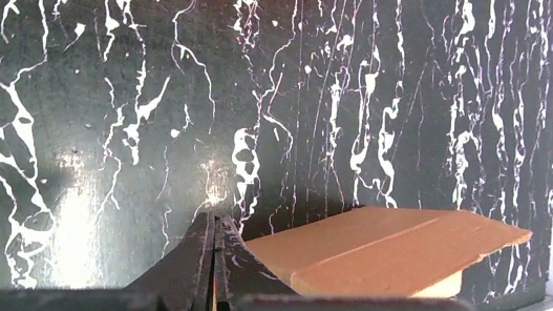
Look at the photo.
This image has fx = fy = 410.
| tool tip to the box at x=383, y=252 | 151 mm |
